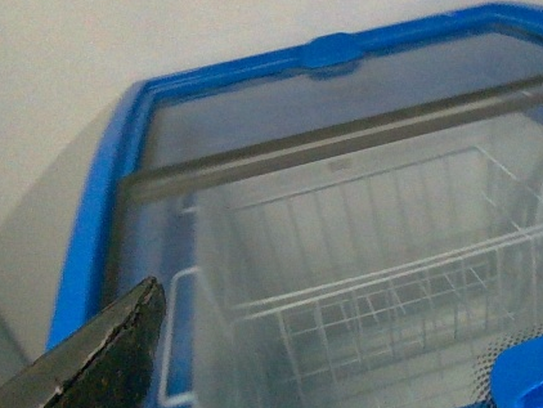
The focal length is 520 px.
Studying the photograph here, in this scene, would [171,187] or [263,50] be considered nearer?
[171,187]

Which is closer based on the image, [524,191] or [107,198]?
[107,198]

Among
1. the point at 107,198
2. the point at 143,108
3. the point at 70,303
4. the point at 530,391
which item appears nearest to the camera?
the point at 530,391

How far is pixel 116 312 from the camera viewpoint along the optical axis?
0.089 meters

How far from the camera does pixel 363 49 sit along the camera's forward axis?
26.61 inches

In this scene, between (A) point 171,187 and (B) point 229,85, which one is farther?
(B) point 229,85

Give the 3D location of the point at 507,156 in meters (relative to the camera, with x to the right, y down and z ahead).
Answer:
(0.330, -0.066, 0.688)

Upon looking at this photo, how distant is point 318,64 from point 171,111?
19.6 centimetres

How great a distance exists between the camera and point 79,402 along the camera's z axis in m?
0.075

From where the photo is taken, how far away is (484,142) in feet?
2.403

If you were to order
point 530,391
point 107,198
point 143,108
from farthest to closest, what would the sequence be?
point 143,108 → point 107,198 → point 530,391

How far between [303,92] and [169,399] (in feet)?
1.232

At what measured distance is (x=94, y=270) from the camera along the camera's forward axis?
1.176ft

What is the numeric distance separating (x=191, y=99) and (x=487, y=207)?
0.469 metres

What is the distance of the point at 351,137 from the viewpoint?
0.445m

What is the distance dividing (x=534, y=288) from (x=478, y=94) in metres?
0.302

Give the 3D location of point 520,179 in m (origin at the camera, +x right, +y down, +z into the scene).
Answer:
(0.336, -0.033, 0.664)

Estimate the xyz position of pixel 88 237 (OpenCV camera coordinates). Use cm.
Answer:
(-13.1, 2.4, 38.4)

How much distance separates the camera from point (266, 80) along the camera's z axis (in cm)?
65.6

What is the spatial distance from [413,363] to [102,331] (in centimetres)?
63.1

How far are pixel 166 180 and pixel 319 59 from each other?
0.313 m

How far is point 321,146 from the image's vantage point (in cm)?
44.6

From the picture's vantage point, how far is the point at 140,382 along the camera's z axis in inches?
3.66
